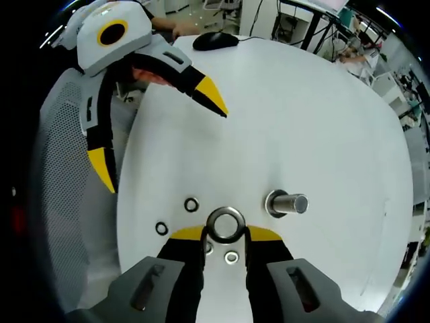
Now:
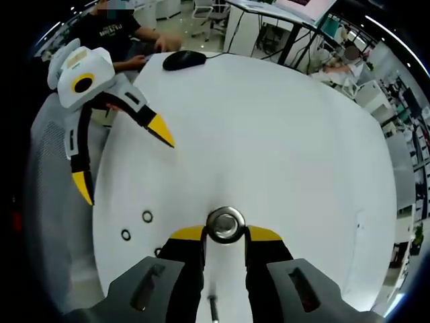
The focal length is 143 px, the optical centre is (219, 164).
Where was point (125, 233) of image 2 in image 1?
[160, 227]
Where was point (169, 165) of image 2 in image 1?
[215, 146]
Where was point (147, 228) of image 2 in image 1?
[189, 219]
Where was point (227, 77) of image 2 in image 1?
[262, 60]
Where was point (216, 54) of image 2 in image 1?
[247, 38]
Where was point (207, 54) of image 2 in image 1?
[238, 37]
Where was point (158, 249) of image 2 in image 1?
hidden
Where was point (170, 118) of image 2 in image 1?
hidden
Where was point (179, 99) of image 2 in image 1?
[217, 78]
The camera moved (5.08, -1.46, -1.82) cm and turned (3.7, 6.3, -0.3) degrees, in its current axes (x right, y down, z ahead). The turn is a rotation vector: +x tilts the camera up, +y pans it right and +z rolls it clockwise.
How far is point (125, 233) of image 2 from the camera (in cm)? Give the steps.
Match in image 1: (160, 227)
Lens distortion: too large to triangulate
Depth ~ 17.1 cm
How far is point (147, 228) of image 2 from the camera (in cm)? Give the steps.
Match in image 1: (189, 219)
Lens distortion: too large to triangulate
Depth ~ 18.0 cm
